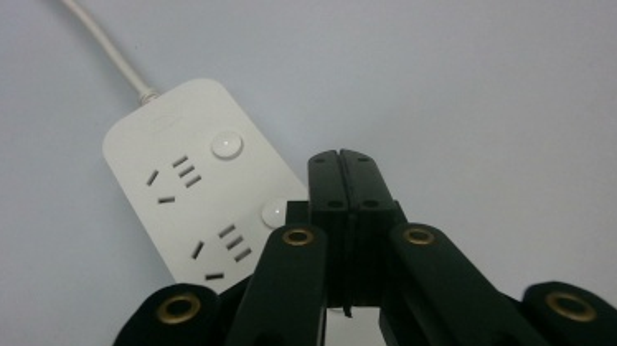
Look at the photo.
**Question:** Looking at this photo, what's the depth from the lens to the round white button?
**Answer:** Roughly 0.170 meters

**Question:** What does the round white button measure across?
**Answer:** Roughly 0.014 meters

